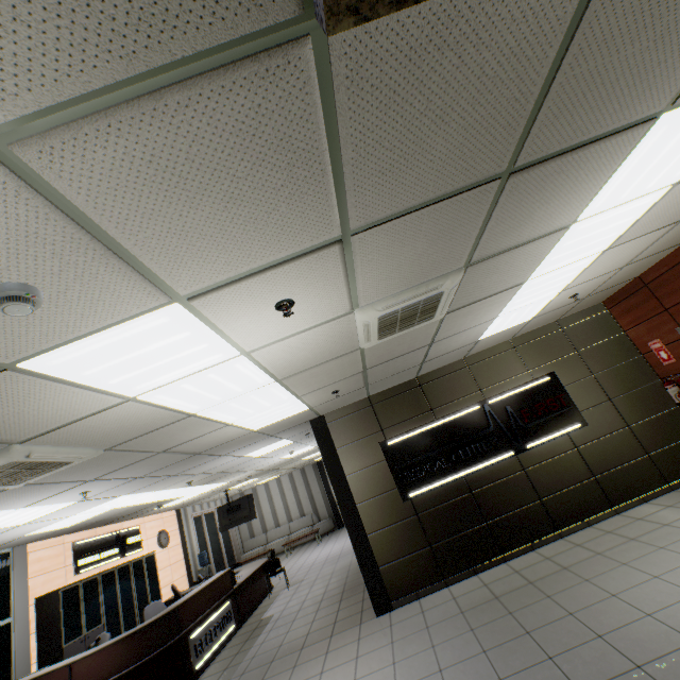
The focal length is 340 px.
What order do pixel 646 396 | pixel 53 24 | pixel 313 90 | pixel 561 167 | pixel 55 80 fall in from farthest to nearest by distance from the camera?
1. pixel 646 396
2. pixel 561 167
3. pixel 313 90
4. pixel 55 80
5. pixel 53 24

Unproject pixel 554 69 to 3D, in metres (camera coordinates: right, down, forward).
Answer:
(0.92, -1.16, 1.46)

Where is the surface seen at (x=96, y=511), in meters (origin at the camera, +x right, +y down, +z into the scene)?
(-5.00, 3.52, 6.96)

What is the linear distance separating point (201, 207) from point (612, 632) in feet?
15.7

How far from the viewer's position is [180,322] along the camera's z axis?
6.85ft

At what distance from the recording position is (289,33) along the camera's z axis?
1005 mm

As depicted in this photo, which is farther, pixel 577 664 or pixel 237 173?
pixel 577 664

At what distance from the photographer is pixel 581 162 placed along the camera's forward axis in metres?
2.13

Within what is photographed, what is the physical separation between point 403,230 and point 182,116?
1.34 metres

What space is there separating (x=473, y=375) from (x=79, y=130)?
259 inches

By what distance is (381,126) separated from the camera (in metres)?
1.38

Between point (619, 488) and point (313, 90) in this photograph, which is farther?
point (619, 488)

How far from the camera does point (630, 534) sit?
4.71 meters

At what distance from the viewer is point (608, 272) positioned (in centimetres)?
488

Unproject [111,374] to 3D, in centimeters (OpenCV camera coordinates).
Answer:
(-157, 24, 234)

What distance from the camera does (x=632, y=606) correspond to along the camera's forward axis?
3344 mm

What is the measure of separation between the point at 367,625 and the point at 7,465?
5210mm

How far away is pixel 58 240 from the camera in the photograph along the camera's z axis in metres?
1.31

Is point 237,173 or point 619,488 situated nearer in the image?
point 237,173

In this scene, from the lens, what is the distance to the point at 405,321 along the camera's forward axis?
3387 millimetres

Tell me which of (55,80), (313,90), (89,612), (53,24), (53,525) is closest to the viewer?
(53,24)

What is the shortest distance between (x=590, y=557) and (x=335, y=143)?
5.94 meters

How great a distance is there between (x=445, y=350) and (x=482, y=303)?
5.22 ft
